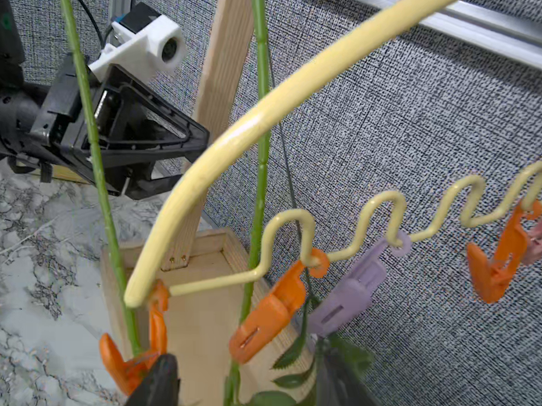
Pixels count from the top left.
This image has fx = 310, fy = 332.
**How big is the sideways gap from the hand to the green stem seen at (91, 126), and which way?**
Left 98 mm

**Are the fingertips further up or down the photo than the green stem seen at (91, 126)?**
Down

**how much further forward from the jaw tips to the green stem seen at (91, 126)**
125 mm

